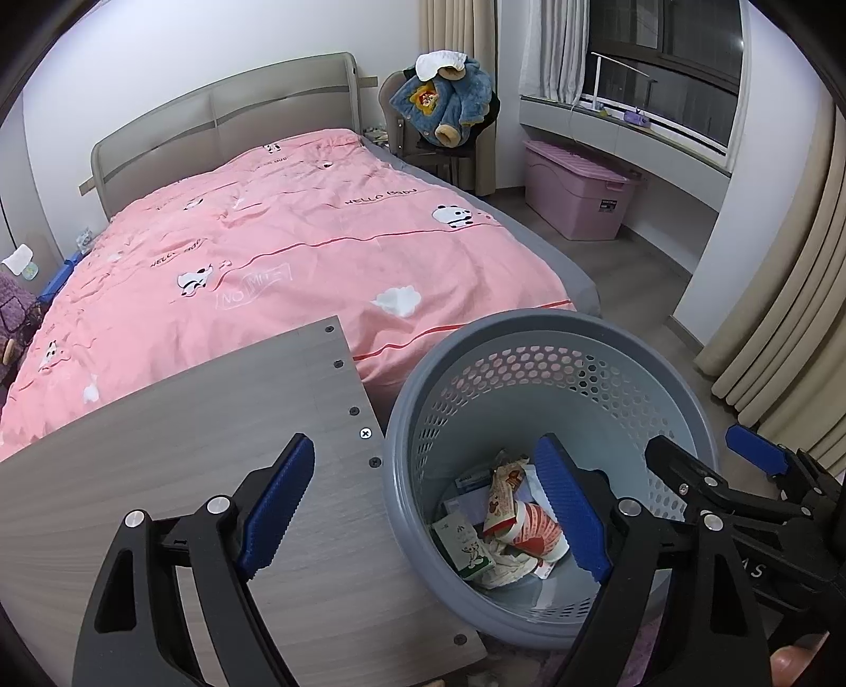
For the quickest grab of the wooden board at column 212, row 449, should the gripper parked at the left or right edge of the picture be used? -> left
If the photo were rotated 360 degrees, which side would the wooden board at column 212, row 449 end up on, right or left? -> left
